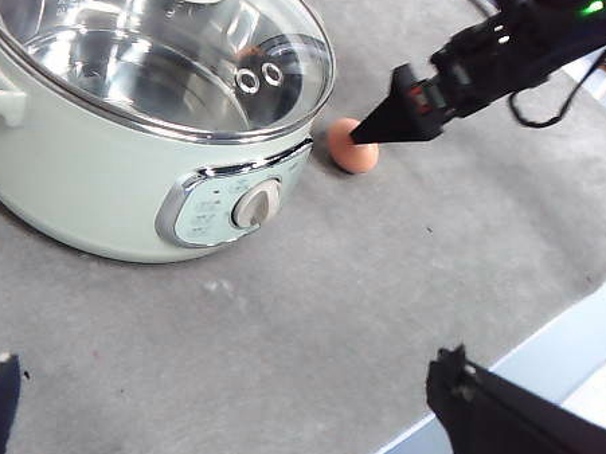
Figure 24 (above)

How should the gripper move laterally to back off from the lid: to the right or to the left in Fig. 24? right
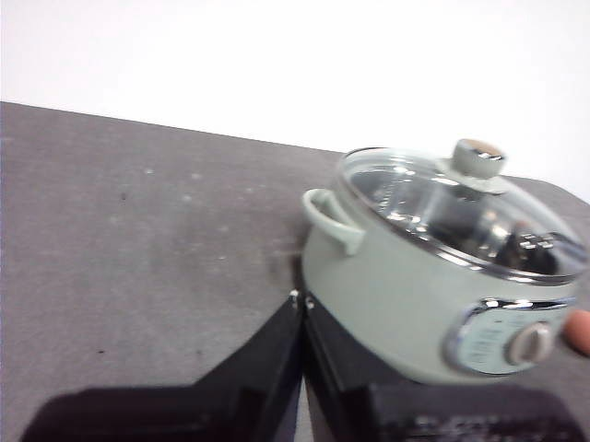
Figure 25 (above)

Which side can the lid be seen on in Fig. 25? right
